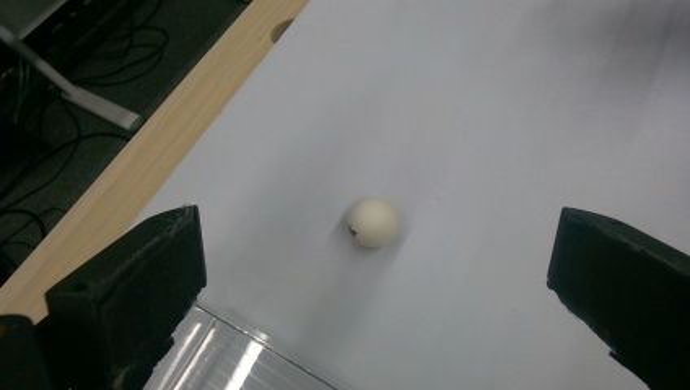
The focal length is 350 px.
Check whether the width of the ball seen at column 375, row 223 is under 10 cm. Yes.
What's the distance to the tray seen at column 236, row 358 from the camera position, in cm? 27.8 cm.
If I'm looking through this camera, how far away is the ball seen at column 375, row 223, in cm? 27.3 cm.
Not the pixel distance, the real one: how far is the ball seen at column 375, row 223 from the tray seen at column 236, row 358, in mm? 153 mm.
